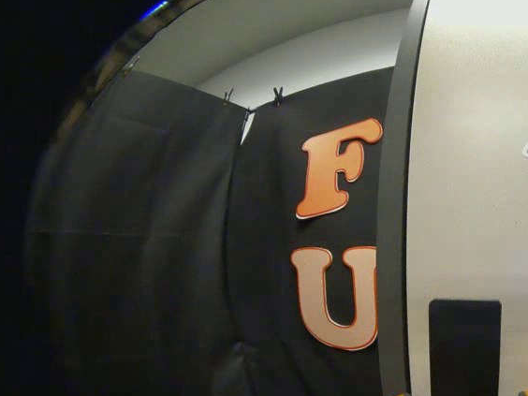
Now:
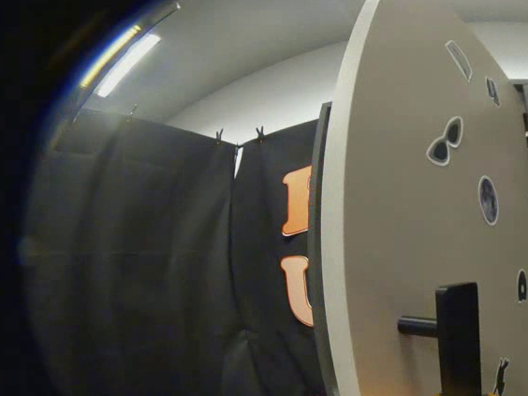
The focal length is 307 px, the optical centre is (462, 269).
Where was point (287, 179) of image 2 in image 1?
[309, 145]
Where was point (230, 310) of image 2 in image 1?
[224, 311]
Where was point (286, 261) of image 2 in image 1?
[299, 254]
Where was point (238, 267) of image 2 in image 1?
[236, 258]
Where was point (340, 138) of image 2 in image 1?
moved
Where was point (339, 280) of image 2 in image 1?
moved
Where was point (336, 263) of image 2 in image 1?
moved
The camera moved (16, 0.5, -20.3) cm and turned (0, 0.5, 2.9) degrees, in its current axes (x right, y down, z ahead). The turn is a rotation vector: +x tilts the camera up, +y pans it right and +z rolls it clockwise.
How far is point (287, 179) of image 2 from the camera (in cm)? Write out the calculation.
In image 1: (309, 145)
Lens distortion: too large to triangulate
Depth by eye ≈ 98.3 cm
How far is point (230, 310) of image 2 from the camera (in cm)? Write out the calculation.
In image 1: (224, 311)
Lens distortion: too large to triangulate
Depth by eye ≈ 91.3 cm
